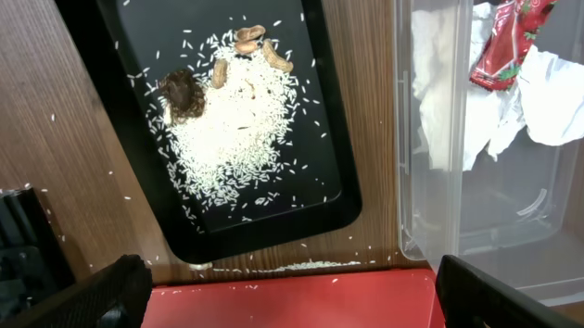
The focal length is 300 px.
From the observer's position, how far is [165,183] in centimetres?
30.1

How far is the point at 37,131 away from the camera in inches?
11.09

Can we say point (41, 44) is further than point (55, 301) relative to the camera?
Yes

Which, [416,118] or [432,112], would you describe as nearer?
[432,112]

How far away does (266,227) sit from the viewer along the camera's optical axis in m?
0.322

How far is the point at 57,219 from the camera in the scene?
312mm

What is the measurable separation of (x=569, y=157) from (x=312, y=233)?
29.0 cm

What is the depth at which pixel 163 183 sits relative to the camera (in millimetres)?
300

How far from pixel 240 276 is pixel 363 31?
0.951ft

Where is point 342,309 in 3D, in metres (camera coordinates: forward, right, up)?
(0.371, 0.063, -0.180)

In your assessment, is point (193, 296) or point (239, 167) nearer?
point (239, 167)

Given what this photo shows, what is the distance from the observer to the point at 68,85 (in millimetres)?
270

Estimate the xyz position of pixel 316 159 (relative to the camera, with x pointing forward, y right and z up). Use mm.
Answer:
(304, 25, 4)

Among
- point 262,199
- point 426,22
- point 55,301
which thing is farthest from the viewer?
point 262,199

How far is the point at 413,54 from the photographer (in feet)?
0.892

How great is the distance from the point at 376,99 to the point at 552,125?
6.56 inches

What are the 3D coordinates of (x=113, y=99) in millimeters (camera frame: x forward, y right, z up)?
(251, -149, 54)

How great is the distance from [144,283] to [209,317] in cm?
31.3

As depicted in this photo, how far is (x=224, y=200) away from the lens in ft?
1.029

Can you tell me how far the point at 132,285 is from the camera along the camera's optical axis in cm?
8.6

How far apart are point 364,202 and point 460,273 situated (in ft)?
0.807

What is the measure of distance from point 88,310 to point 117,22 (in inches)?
10.36

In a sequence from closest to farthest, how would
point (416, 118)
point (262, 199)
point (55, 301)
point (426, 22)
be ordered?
point (55, 301) → point (426, 22) → point (416, 118) → point (262, 199)
